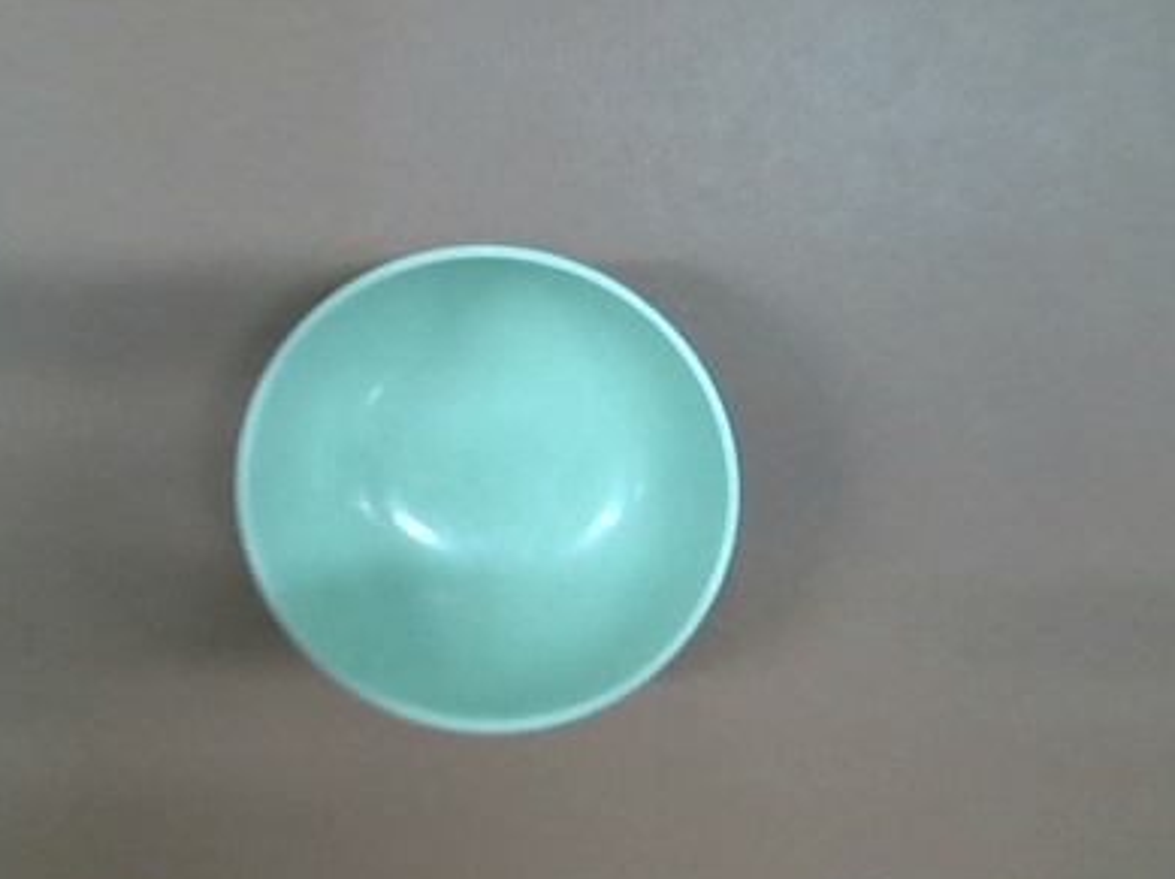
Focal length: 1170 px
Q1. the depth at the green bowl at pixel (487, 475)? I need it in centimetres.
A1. 35.2 centimetres

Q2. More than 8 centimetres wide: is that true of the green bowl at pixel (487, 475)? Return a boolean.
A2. true

